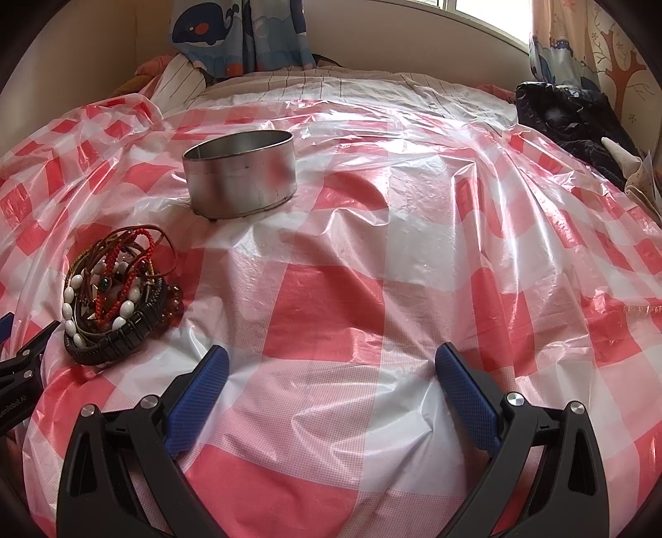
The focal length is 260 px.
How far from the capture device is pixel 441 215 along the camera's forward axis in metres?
0.164

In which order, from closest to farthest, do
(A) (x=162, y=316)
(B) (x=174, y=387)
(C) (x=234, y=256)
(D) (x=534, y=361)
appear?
(B) (x=174, y=387) → (D) (x=534, y=361) → (A) (x=162, y=316) → (C) (x=234, y=256)

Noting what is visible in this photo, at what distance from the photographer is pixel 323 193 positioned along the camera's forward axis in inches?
7.77

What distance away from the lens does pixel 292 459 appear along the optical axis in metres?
0.075

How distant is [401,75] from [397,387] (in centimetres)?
94.0

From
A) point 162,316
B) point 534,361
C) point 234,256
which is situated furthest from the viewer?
point 234,256

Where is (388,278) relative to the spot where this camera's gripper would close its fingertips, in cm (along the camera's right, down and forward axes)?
(3.1, -3.7, 0.9)

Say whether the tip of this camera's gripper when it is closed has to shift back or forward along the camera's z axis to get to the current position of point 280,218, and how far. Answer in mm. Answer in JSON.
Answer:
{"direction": "forward", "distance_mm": 45}

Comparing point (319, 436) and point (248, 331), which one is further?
point (248, 331)

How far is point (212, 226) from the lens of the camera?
173 mm

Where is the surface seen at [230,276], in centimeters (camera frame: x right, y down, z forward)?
(-5.8, -0.1, 13.9)

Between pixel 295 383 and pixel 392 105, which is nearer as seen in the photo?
pixel 295 383

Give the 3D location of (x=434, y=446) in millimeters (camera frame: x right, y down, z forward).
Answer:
(41, 66, 78)

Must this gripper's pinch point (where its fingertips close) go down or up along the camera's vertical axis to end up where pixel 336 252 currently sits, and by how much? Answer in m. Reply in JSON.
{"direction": "up", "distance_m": 0.052}

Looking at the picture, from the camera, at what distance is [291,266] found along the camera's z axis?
0.472 ft

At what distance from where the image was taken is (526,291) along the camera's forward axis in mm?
117

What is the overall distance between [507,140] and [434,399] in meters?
0.534

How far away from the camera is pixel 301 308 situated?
0.129m

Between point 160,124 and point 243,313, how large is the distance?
0.536 m

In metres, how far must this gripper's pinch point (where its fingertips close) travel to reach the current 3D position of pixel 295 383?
0.034

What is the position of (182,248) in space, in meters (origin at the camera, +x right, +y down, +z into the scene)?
(-0.103, -0.021, 0.154)

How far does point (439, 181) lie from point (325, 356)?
0.169 m

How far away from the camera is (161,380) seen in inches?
3.67

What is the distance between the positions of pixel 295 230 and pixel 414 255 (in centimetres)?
7.6

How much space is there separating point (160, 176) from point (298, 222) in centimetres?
17.1

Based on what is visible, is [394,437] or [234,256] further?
[234,256]

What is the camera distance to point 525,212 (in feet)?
0.519
